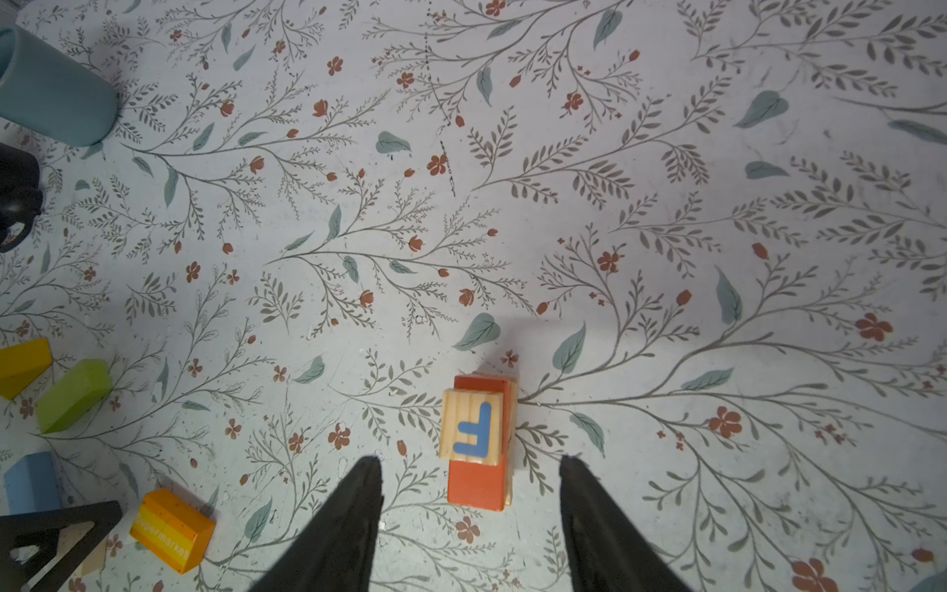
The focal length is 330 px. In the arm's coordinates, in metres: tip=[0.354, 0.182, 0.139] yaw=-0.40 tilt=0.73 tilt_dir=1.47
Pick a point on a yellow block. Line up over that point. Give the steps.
Yellow block: pixel (461, 401)
Where the gripper would land: (501, 435)
Gap right in the image ≈ -0.019 m
Gap up in the image ≈ 0.014 m
Image right, in the arm's axes = (cos(yaw), sin(yaw)) = (cos(-0.40), sin(-0.40)) = (0.921, -0.389)
Image up, in the arm's axes = (-sin(yaw), cos(yaw)) = (0.389, 0.921)
Move = gap right × image right + gap up × image up = -0.019 × (0.921, -0.389) + 0.014 × (0.389, 0.921) = (-0.012, 0.020) m
New position = tip + move = (0.354, 0.182) + (-0.012, 0.020) = (0.342, 0.202) m
Distance to move = √((-0.012)² + 0.020²) = 0.023 m
Lined up before the move (within 0.02 m)? 0.023 ≥ 0.02, so no
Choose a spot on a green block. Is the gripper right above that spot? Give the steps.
Green block: pixel (84, 387)
Where the gripper would land: (501, 435)
Gap right in the image ≈ -0.360 m
Gap up in the image ≈ 0.015 m
Image right, in the arm's axes = (cos(yaw), sin(yaw)) = (cos(-0.40), sin(-0.40)) = (0.921, -0.389)
Image up, in the arm's axes = (-sin(yaw), cos(yaw)) = (0.389, 0.921)
Move = gap right × image right + gap up × image up = -0.360 × (0.921, -0.389) + 0.015 × (0.389, 0.921) = (-0.326, 0.154) m
New position = tip + move = (0.354, 0.182) + (-0.326, 0.154) = (0.028, 0.336) m
Distance to move = √((-0.326)² + 0.154²) = 0.361 m
Lined up (within 0.02 m)? 0.361 ≥ 0.02, so no
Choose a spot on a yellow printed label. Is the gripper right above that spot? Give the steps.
Yellow printed label: pixel (169, 539)
Where the gripper would land: (501, 435)
Gap right in the image ≈ -0.248 m
Gap up in the image ≈ -0.083 m
Image right, in the arm's axes = (cos(yaw), sin(yaw)) = (cos(-0.40), sin(-0.40)) = (0.921, -0.389)
Image up, in the arm's axes = (-sin(yaw), cos(yaw)) = (0.389, 0.921)
Move = gap right × image right + gap up × image up = -0.248 × (0.921, -0.389) + (-0.083) × (0.389, 0.921) = (-0.261, 0.020) m
New position = tip + move = (0.354, 0.182) + (-0.261, 0.020) = (0.093, 0.202) m
Distance to move = √((-0.261)² + 0.020²) = 0.262 m
Lined up (within 0.02 m)? 0.262 ≥ 0.02, so no
